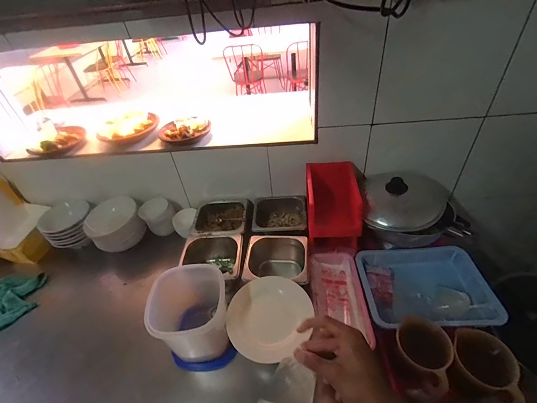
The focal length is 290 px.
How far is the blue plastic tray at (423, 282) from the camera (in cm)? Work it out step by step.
Opposite edges: (355, 256), (508, 319)
Physical span ≈ 42.9 cm
Span in pixels = sqrt((508 - 355)^2 + (319 - 256)^2) = 165 px
Distance = focal length * physical span / span in pixels = 290 * 42.9 / 165 = 75.4 cm
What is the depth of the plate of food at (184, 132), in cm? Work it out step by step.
Opposite edges: (158, 135), (211, 126)
Physical span ≈ 16.9 cm
Span in pixels = sqrt((211 - 158)^2 + (135 - 126)^2) = 54 px
Distance = focal length * physical span / span in pixels = 290 * 16.9 / 54 = 90.8 cm
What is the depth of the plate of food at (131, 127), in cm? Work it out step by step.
Opposite edges: (97, 139), (159, 118)
Physical span ≈ 21.3 cm
Span in pixels = sqrt((159 - 97)^2 + (139 - 118)^2) = 65 px
Distance = focal length * physical span / span in pixels = 290 * 21.3 / 65 = 95.0 cm
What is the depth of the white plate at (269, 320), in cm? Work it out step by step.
Opposite edges: (226, 314), (314, 314)
Physical span ≈ 19.7 cm
Span in pixels = 314 - 226 = 88 px
Distance = focal length * physical span / span in pixels = 290 * 19.7 / 88 = 64.9 cm
